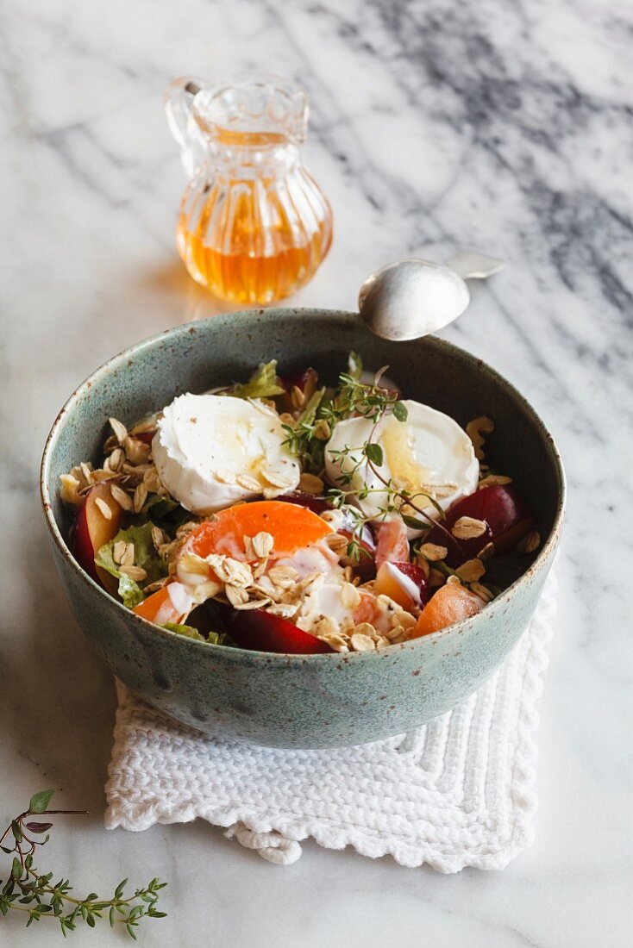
The distance from the camera to point <44, 805> comes out to 0.54 m.
Looking through the camera, the apricot slice near <255, 521> is about 0.56 m away.
Measured point to point, the apricot slice near <255, 521> and the thyme sprig near <360, 457> are 0.05 m apart.
From the viewpoint, the glass honey pitcher near <247, 188> is farther than the white knitted placemat near <352, 787> by approximately 0.16 m.
From the look of it, the speckled ceramic bowl near <330, 676> is 0.51 m from the camera.
Measured from the camera, the thyme sprig near <360, 457> is 0.60 m away.
From the lens, the white creamy cheese near <407, 458> is about 0.60 m away.
The z-distance from the camera to point <585, 612> is 0.62 m.
